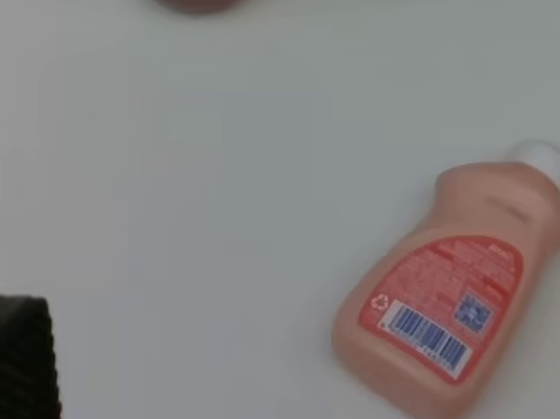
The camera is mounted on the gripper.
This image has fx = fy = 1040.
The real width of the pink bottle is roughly 1.8 inches.
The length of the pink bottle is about 4.5 inches.
